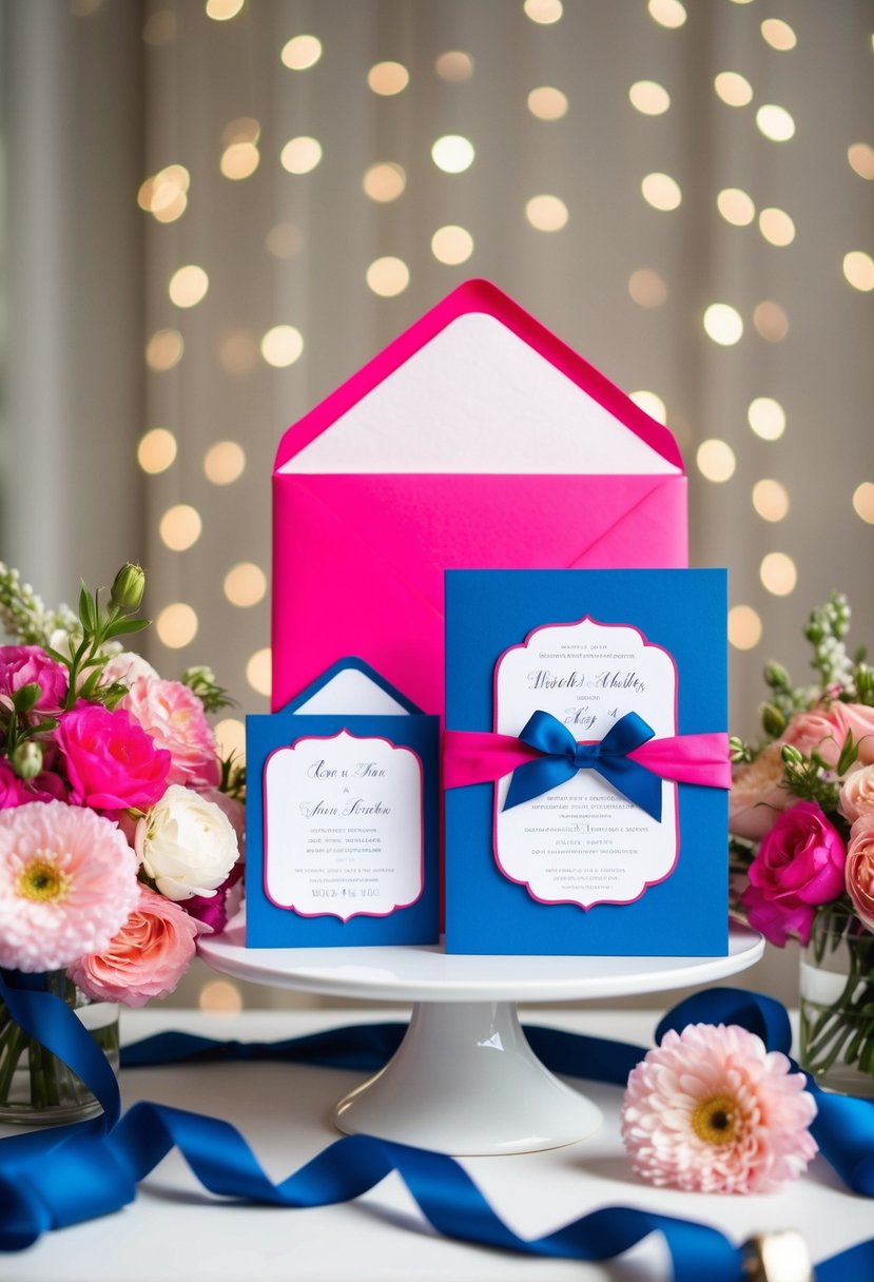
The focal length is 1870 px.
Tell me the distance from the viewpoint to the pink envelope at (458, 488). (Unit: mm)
Roughly 927 mm from the viewpoint.
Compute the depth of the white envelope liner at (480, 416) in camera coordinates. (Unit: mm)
940 mm or so.
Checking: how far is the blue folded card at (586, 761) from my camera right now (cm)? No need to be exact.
About 85 cm from the camera.
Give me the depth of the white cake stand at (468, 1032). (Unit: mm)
I'd say 882 mm.
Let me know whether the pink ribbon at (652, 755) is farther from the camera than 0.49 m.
yes
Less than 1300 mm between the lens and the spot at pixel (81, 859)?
yes
